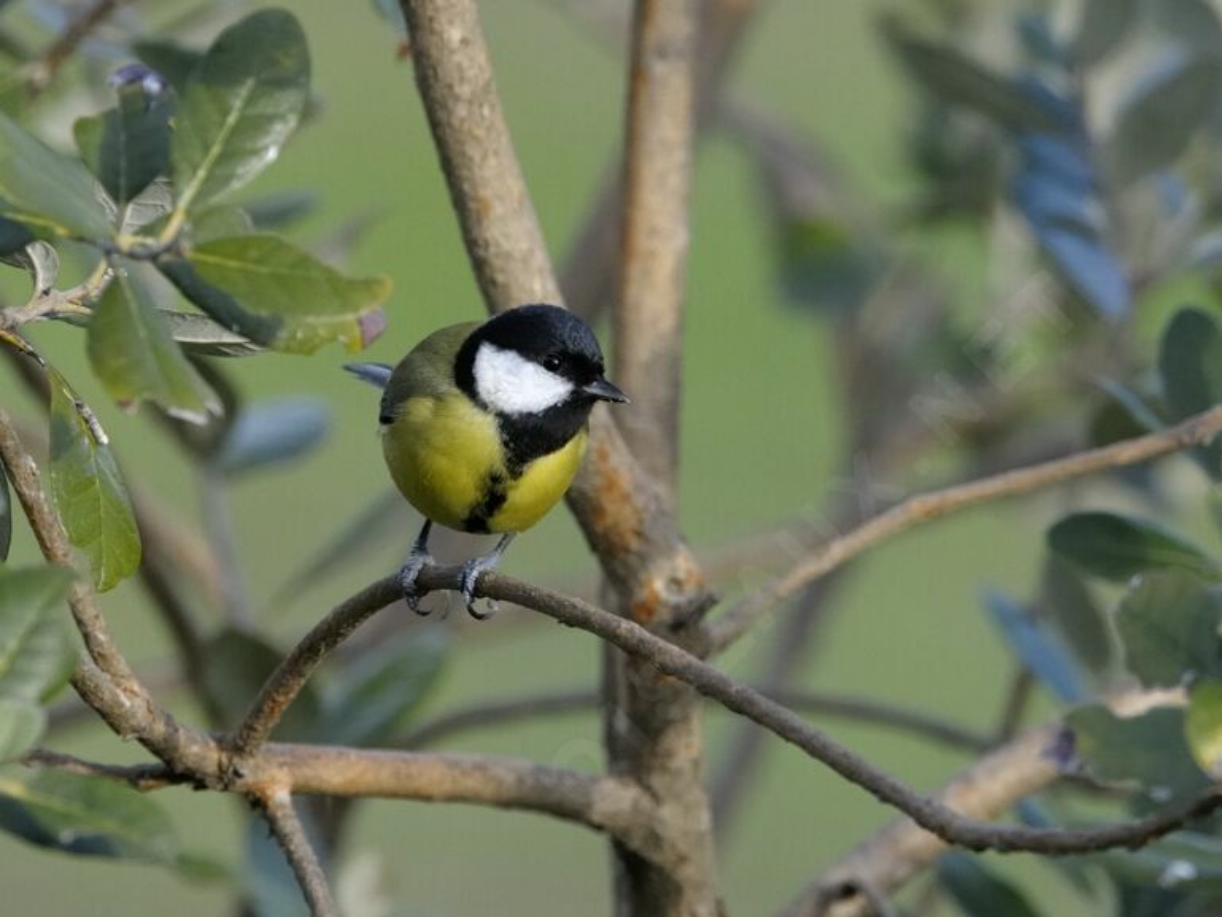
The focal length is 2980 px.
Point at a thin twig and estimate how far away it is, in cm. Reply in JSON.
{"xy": [741, 706], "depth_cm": 77.1}
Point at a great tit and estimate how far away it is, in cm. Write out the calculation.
Location: (488, 428)
Edge pixels: (404, 595), (553, 309)
Apparent size = √((553 − 404)² + (595 − 309)²) = 322 px
Physical size ≈ 10.7 cm
Depth = focal length × physical size ÷ apparent size = 2980 × 10.7 ÷ 322 = 99.0 cm
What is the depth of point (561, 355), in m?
0.941
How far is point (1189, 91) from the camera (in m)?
1.151
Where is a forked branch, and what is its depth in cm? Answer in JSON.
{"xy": [1035, 479], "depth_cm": 90.7}
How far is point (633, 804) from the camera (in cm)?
85.6
